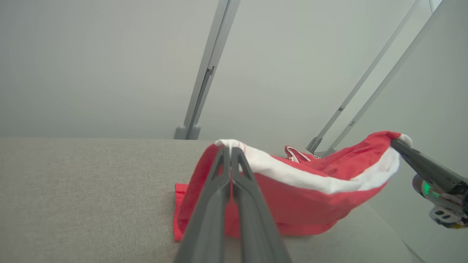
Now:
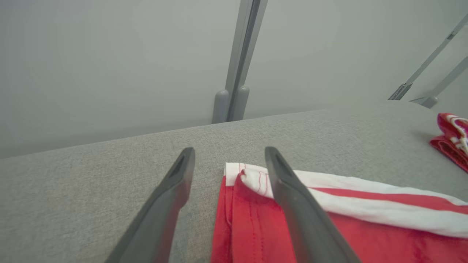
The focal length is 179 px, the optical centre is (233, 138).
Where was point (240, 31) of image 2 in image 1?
[195, 93]
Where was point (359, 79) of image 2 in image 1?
[280, 130]
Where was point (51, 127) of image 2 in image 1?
[58, 132]
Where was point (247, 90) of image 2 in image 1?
[199, 128]
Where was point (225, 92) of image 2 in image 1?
[183, 127]
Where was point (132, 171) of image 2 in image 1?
[131, 145]
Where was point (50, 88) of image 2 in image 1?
[70, 108]
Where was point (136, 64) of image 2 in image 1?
[129, 102]
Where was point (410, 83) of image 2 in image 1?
[320, 137]
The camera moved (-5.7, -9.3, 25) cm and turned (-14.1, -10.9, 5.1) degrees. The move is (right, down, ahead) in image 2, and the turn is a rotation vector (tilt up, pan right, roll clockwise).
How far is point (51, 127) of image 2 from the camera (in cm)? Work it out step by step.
Same point in image 1: (58, 132)
Lens distortion: too large to triangulate
Estimated depth: about 35.8 cm
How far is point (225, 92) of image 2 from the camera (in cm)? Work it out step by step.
Same point in image 1: (183, 127)
Lens distortion: small
Corrected for the turn = (183, 127) rotated by (14.1, 10.9, -5.1) degrees = (214, 85)
Disparity in x = 214 - 225 = -11 px
Pixels from centre = 214 - 233 = -19 px
Depth = (focal length * move right - pixels from centre * move ahead) / disparity = (179 * (-5.7) - (-19) * 25) / (-11) = (-1020.3 - (-475)) / (-11) = -545.3 / (-11) = 49.6 cm
